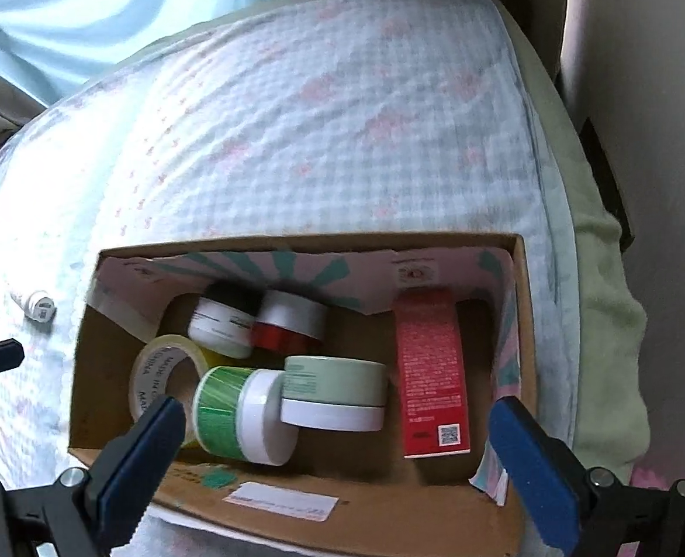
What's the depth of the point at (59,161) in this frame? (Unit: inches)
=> About 20.4 in
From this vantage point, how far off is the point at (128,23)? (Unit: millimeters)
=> About 679 mm
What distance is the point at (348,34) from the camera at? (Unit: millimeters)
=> About 407 mm
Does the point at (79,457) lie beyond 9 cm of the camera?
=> Yep
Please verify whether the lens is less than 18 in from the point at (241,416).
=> Yep
